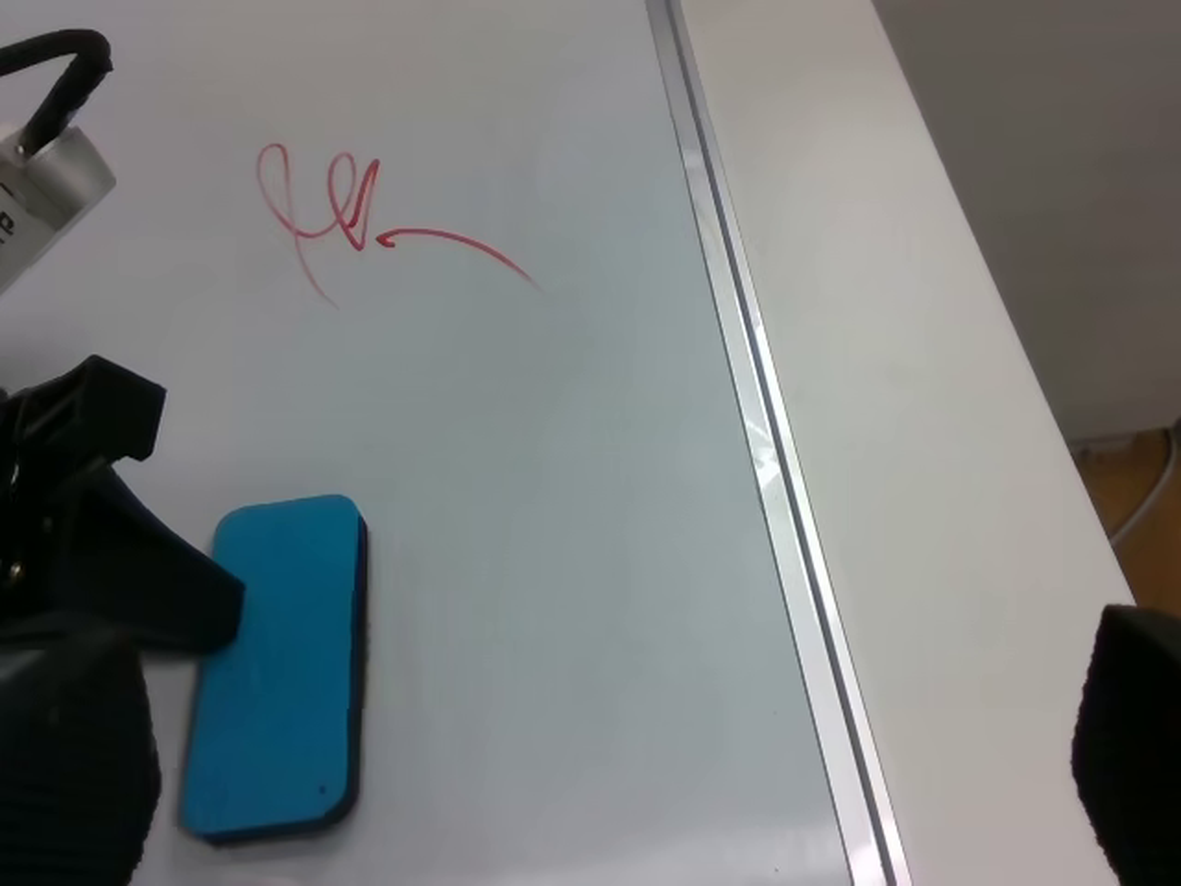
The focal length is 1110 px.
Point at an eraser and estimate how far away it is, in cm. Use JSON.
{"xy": [277, 669], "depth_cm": 38.7}
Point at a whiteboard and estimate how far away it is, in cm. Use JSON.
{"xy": [591, 462], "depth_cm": 45.2}
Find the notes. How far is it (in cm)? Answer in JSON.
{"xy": [371, 220], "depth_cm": 53.0}
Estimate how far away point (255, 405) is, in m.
0.468
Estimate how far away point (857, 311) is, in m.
0.506
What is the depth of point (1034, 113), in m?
0.868
